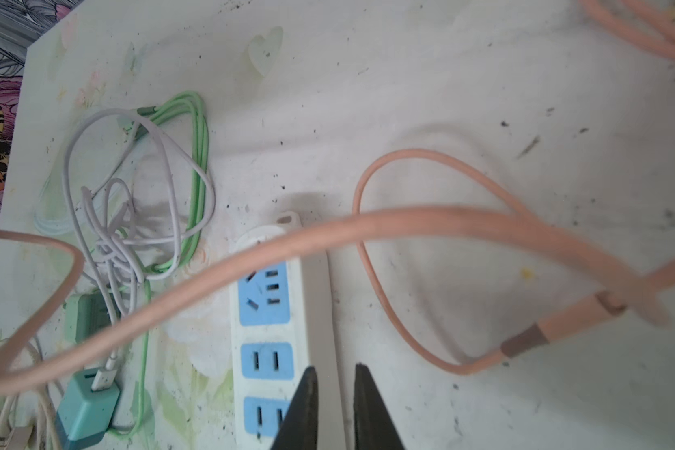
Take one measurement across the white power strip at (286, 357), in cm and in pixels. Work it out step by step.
Real size: about 5.5 cm
Endpoints: (233, 362), (335, 353)
Size in pixels = sqrt((335 - 233)^2 + (362 - 353)^2) = 102 px
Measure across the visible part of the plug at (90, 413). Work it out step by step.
Real size: about 4.4 cm
Endpoints: (61, 401), (110, 422)
Size in pixels = sqrt((110 - 61)^2 + (422 - 401)^2) = 53 px
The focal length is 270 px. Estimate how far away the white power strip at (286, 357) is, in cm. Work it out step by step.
Depth = focal length * real size / size in pixels = 270 * 5.5 / 102 = 14.6 cm
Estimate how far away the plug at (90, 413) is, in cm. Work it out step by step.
Depth = focal length * real size / size in pixels = 270 * 4.4 / 53 = 22.4 cm
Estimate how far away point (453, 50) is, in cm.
13.7
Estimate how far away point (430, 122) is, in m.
0.138
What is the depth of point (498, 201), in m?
0.120
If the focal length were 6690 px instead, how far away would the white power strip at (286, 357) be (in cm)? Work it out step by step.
Depth = focal length * real size / size in pixels = 6690 * 5.5 / 102 = 360.7 cm
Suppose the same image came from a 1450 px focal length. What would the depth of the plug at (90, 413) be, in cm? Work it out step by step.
Depth = focal length * real size / size in pixels = 1450 * 4.4 / 53 = 120.4 cm
